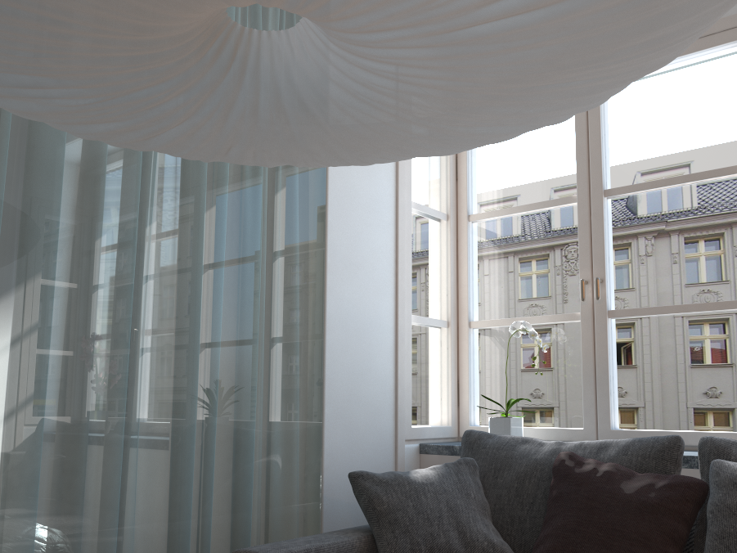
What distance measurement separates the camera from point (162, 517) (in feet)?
7.06

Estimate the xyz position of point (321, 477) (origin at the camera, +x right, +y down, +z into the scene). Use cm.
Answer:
(-18, 76, 269)

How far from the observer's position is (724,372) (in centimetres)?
5376

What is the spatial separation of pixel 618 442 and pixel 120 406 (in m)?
1.60

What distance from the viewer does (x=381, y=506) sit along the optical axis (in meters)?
2.33

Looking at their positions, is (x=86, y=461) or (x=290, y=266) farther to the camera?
(x=290, y=266)

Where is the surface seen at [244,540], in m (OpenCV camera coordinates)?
(-0.42, 0.88, 2.38)

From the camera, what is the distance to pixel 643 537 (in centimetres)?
202

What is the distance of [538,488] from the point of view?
240cm

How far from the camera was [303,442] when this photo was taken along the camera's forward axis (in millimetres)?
2645

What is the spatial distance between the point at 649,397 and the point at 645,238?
12.9 m

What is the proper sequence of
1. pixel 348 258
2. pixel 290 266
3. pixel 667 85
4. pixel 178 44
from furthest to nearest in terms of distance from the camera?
pixel 667 85 → pixel 348 258 → pixel 290 266 → pixel 178 44

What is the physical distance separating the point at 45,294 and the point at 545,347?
200 centimetres

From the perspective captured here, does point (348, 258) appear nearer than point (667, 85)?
Yes

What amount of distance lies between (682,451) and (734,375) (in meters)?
57.8

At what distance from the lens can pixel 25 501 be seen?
72.9 inches

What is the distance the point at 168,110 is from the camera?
47.4 inches

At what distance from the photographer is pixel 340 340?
2864 mm

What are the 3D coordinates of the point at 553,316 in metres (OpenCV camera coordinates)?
(0.83, 0.18, 3.23)

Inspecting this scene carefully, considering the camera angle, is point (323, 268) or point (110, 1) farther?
point (323, 268)

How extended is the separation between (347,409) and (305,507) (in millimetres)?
423

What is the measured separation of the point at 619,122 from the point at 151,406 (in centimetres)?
2919

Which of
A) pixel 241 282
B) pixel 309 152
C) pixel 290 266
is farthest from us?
pixel 290 266
